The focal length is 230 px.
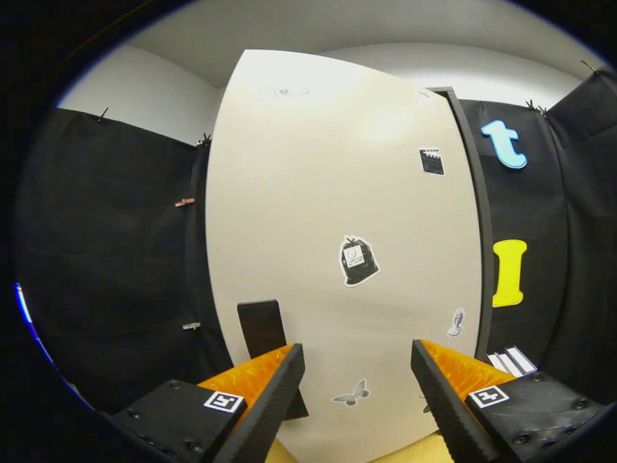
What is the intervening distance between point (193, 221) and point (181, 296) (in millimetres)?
403

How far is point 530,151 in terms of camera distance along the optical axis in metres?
0.570

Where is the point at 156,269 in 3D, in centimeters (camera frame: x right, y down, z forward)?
(-69.2, 17.0, 87.6)

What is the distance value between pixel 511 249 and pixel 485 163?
0.378 meters

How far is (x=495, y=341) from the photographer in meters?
0.578

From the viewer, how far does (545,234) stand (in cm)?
53.7

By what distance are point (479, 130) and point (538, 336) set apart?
3.333ft

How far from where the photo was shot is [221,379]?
92mm

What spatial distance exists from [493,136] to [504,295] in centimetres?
72.5

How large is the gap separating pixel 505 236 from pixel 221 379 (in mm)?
899

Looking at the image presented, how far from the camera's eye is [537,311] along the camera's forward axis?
52.1 centimetres

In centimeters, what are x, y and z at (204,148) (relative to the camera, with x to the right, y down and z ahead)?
(-57.7, -50.5, 110.4)

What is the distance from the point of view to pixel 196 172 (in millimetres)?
1085

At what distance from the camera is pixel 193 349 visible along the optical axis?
90.1 centimetres

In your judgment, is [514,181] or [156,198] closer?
[514,181]

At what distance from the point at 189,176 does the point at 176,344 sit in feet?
3.056

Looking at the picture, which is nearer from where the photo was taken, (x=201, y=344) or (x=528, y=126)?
(x=528, y=126)

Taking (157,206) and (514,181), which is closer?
(514,181)

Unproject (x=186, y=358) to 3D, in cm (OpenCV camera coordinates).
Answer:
(-62.9, 65.7, 84.8)

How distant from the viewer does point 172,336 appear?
0.843 meters

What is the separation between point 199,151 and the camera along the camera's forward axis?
1111mm
